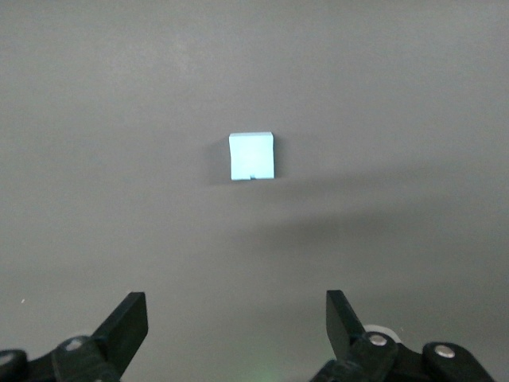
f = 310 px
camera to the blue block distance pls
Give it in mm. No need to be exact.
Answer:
430
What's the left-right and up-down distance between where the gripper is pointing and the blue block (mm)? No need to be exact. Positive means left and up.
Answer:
[-2, +101]
